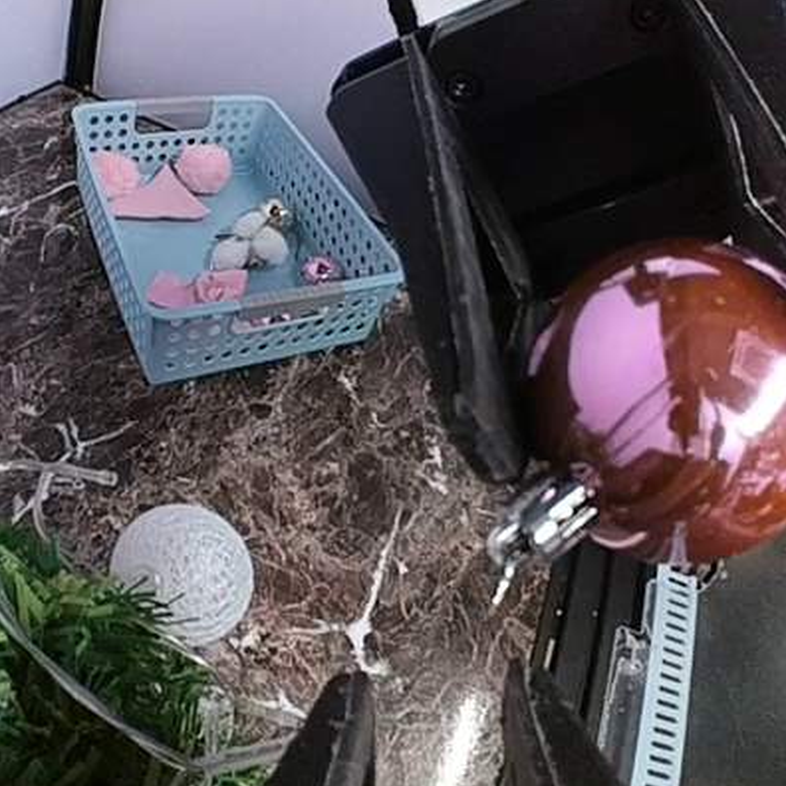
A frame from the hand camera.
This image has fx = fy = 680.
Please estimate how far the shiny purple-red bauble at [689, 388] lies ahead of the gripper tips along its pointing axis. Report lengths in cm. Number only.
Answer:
0.6
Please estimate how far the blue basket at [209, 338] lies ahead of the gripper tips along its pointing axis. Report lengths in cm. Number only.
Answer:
35.2
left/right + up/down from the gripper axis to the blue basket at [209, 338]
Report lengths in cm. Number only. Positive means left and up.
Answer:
[15.3, -9.9]
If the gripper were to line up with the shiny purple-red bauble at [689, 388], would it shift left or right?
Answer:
right
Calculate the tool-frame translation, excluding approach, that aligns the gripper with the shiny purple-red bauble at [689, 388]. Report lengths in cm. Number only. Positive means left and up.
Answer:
[-2.9, 5.0]
